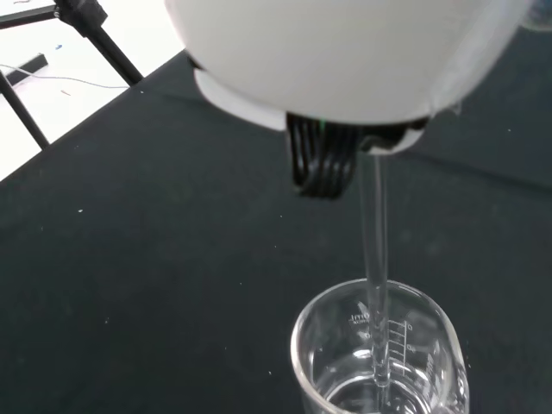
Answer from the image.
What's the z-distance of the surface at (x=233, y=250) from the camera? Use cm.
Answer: 39.9 cm
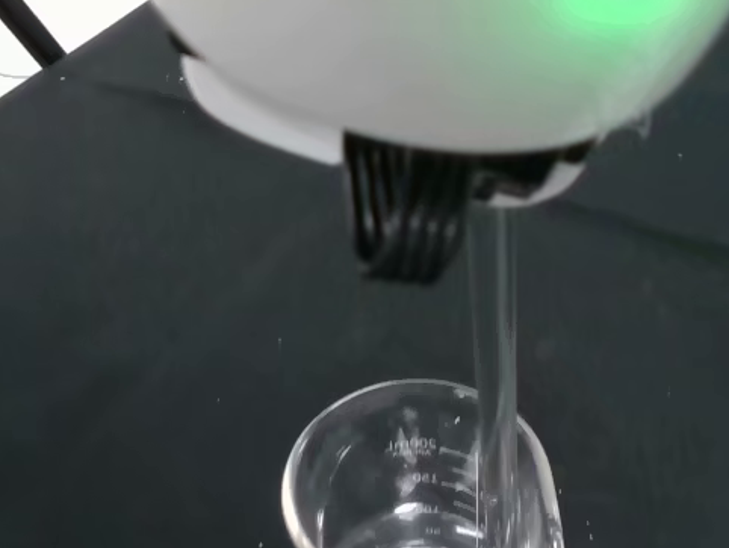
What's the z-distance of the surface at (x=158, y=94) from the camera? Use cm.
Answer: 57.2 cm
